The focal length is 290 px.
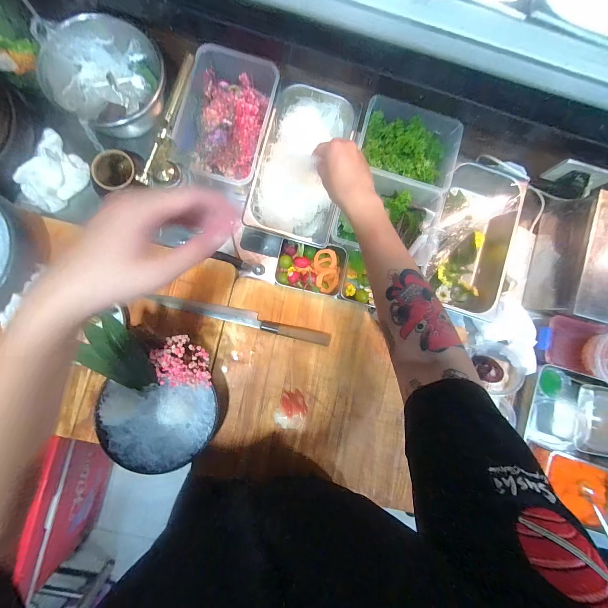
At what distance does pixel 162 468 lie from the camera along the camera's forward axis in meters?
0.47

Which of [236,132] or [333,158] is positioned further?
[236,132]

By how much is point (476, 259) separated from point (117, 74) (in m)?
0.84

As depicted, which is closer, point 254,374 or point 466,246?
point 254,374

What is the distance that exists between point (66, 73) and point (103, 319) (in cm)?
52.4

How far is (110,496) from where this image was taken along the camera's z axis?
1198mm

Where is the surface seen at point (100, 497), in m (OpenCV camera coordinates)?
(-0.836, 0.792, 1.168)

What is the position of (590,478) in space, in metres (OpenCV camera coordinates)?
(0.570, 0.347, 0.568)

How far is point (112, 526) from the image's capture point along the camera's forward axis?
45.82 inches

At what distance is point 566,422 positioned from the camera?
1.928 feet

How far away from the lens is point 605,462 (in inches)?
23.62

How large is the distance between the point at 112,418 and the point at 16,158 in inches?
20.31

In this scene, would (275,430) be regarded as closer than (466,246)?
Yes

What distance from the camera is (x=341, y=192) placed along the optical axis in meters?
0.40

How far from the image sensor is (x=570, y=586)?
16.6 cm

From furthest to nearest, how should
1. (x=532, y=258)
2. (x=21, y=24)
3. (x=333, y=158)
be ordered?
(x=532, y=258)
(x=21, y=24)
(x=333, y=158)

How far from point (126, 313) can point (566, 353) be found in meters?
0.88

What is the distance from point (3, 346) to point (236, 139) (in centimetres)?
53.6

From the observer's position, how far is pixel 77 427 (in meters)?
0.52

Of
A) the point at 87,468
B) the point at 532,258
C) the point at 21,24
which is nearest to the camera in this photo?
the point at 21,24

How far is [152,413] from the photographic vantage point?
0.48 m

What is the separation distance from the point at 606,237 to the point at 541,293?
156 millimetres

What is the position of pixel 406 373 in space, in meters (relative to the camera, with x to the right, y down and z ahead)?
(0.122, 0.083, 0.341)
